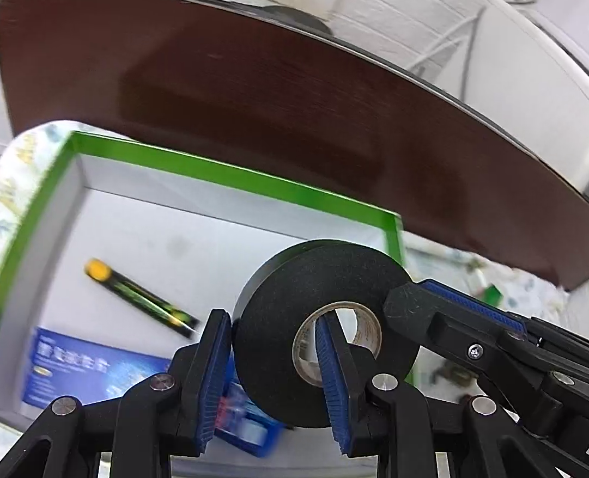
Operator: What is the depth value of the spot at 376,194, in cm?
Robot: ~28 centimeters
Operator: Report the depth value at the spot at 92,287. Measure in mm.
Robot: ~189 millimeters
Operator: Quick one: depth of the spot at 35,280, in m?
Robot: ~0.17 meters
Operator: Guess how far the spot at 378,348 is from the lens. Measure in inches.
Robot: ~5 inches
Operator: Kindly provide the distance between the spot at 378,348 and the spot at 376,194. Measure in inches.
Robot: ~7 inches
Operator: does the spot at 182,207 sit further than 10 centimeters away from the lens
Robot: Yes
